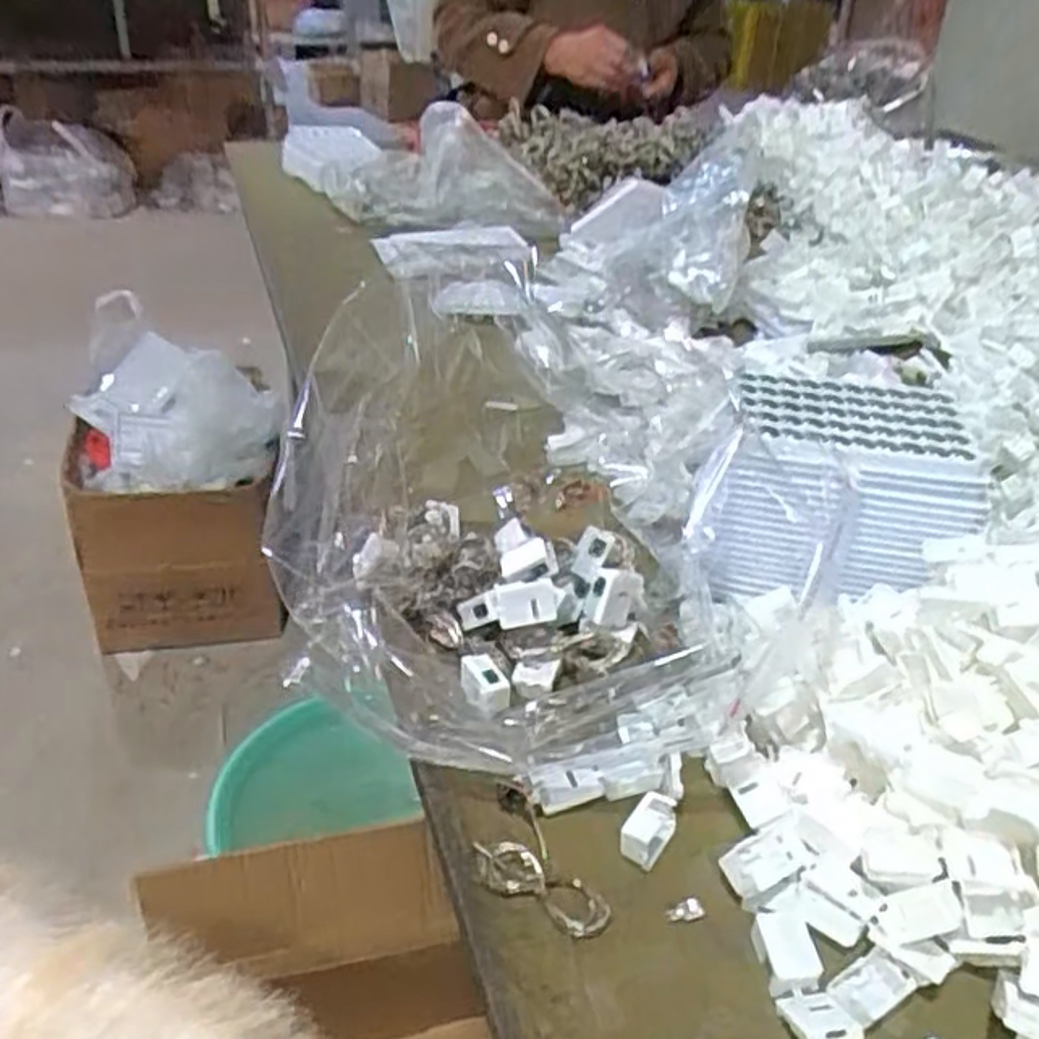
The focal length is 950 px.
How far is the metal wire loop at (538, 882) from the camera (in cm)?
35.9
